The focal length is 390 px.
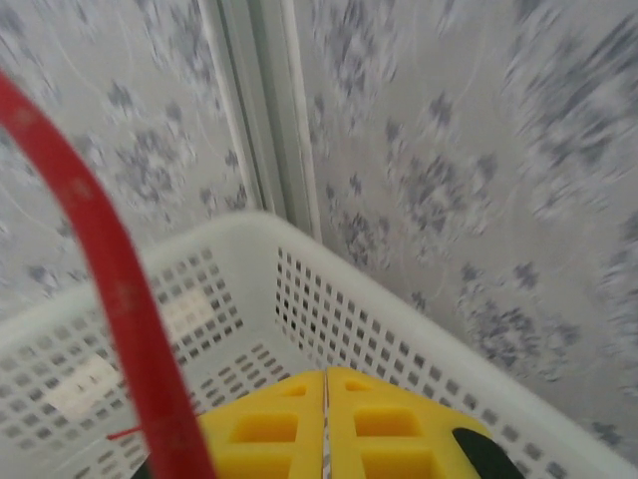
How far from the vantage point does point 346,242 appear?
0.30 metres

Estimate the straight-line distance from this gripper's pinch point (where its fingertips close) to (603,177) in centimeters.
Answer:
12.1

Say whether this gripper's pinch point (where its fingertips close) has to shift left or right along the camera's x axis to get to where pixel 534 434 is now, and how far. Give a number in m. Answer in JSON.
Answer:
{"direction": "right", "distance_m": 0.089}

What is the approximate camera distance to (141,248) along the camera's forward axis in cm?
27.5

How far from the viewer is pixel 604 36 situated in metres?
0.12

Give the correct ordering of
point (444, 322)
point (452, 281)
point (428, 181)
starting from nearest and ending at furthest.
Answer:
point (428, 181) < point (452, 281) < point (444, 322)

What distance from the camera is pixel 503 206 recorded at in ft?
0.57

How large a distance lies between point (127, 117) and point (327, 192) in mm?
138

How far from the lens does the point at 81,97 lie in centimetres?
21.0

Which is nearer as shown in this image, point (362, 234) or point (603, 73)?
point (603, 73)

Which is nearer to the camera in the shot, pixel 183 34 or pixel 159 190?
pixel 183 34

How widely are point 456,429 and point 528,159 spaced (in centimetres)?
12.6

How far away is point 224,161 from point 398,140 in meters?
0.14

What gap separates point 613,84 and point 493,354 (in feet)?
0.50

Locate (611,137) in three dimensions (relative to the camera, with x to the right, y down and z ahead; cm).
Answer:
(9.6, -3.4, 12.7)

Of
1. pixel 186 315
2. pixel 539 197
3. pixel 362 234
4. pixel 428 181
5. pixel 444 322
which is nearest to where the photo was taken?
pixel 539 197

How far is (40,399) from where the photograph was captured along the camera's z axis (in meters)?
0.25

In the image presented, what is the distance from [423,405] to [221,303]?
25.9 centimetres

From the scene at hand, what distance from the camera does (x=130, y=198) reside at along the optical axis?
0.25 meters

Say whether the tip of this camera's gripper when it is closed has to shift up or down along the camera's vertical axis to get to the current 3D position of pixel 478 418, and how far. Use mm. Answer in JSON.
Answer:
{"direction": "down", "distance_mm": 49}

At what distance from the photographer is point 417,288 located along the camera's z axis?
0.25m

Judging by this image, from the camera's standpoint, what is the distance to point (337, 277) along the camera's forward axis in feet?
0.80

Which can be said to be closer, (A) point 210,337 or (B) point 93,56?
(B) point 93,56

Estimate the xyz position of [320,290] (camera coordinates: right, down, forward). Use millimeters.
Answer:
(0, 34, 259)

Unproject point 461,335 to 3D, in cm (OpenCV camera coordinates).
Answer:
(8.7, 5.9, 23.9)

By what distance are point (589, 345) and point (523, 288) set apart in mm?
35

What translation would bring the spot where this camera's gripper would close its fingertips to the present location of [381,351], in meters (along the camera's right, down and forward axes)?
(0.035, 0.030, 0.134)
